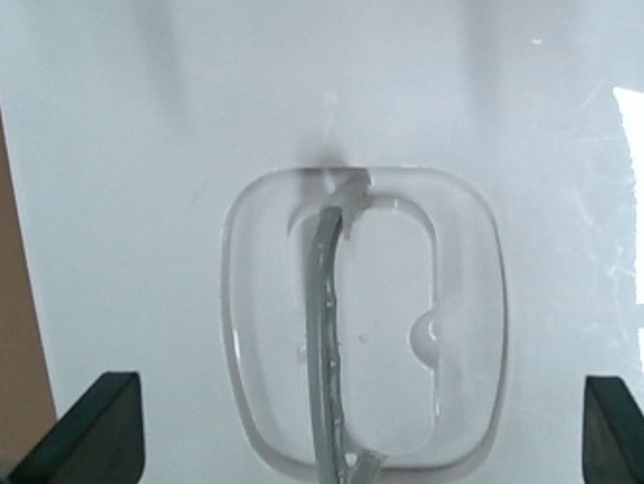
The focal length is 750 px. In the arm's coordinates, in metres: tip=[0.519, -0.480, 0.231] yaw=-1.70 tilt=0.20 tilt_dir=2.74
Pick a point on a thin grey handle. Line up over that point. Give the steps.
Thin grey handle: pixel (347, 483)
Going straight down, the gripper lands at: (392, 250)
Error right in the image ≈ -0.015 m
Error up in the image ≈ -0.076 m
Image right, in the arm's axes = (cos(yaw), sin(yaw)) = (cos(-1.70), sin(-1.70)) = (-0.129, -0.992)
Image up, in the arm's axes = (-sin(yaw), cos(yaw)) = (0.992, -0.129)
Move = error right × image right + error up × image up = -0.015 × (-0.129, -0.992) + (-0.076) × (0.992, -0.129) = (-0.073, 0.025) m
New position = tip + move = (0.519, -0.480) + (-0.073, 0.025) = (0.446, -0.455) m
Distance to move = √((-0.073)² + 0.025²) = 0.077 m
Lined up before moving (within 0.02 m)? 0.077 ≥ 0.02, so no
